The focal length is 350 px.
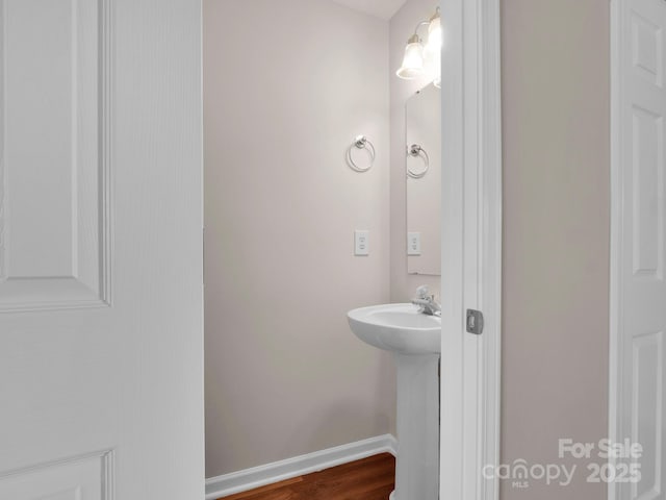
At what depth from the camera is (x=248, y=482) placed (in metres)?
1.69

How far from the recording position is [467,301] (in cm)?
88

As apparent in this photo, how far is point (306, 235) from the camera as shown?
185 cm

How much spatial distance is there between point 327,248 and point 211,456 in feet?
3.74

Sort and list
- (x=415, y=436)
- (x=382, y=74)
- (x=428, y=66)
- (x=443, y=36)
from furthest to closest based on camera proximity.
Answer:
(x=382, y=74) > (x=428, y=66) > (x=415, y=436) > (x=443, y=36)

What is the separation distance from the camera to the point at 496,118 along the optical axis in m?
0.86

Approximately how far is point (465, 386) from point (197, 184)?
2.57 ft

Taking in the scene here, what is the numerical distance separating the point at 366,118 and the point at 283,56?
1.80 feet

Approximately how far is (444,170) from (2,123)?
87 cm

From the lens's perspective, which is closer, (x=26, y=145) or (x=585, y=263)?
(x=26, y=145)

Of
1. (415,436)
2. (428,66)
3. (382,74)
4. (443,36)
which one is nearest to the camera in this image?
(443,36)

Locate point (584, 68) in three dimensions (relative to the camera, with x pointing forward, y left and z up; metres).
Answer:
(0.72, -0.52, 0.37)

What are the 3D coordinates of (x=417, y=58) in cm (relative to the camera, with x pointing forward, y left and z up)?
(167, -41, 91)

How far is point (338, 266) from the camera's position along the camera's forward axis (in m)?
1.93

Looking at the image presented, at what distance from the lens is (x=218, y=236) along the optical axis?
65.2 inches

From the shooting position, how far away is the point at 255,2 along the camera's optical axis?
172 centimetres

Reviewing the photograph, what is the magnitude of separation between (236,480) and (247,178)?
57.1 inches

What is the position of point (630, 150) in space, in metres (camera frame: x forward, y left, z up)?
(0.67, -0.57, 0.19)

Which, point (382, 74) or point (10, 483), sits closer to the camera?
point (10, 483)

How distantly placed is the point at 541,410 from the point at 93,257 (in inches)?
36.2

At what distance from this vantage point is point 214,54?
5.39 ft

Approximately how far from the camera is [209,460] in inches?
64.1

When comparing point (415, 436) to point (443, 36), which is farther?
point (415, 436)
